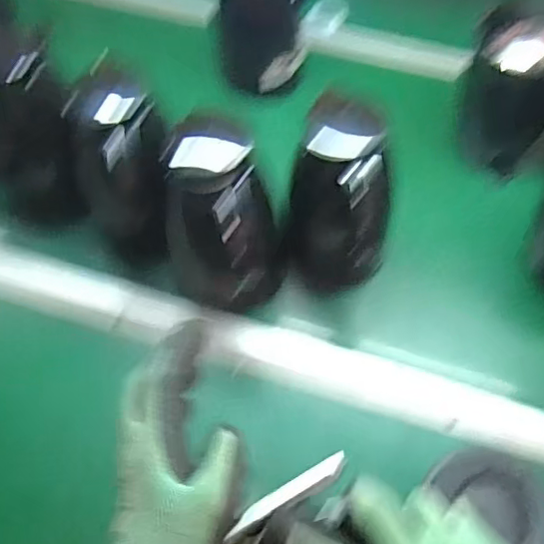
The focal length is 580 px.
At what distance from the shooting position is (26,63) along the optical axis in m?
0.62

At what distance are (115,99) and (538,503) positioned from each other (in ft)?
1.87

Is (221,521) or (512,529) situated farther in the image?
(512,529)

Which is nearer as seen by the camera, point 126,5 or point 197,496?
point 197,496

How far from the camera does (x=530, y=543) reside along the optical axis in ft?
1.54

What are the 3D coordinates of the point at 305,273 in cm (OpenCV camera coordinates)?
(4.2, 0.2, 71.8)

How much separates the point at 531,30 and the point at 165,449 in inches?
25.17

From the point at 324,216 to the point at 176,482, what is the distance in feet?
1.19

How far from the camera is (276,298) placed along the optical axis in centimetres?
71.6

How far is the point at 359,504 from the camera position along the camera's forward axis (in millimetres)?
323

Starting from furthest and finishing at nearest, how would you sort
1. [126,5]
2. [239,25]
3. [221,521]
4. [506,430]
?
[126,5]
[239,25]
[506,430]
[221,521]

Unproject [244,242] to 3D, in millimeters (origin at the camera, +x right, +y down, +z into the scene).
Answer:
(-25, -27, 532)

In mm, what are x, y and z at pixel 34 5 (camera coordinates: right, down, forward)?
(-376, -423, 933)

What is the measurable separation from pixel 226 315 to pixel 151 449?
36.3cm

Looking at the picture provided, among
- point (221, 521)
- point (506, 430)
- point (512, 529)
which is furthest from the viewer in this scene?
point (506, 430)

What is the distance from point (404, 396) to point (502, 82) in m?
0.40

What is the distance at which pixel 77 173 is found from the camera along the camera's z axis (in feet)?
2.12

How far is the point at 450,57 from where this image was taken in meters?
0.90

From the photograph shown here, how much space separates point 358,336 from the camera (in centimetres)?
75.2

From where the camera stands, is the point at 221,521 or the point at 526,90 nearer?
the point at 221,521

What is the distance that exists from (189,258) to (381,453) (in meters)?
0.29

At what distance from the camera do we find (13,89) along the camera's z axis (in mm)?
642

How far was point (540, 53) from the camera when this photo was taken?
2.193 feet
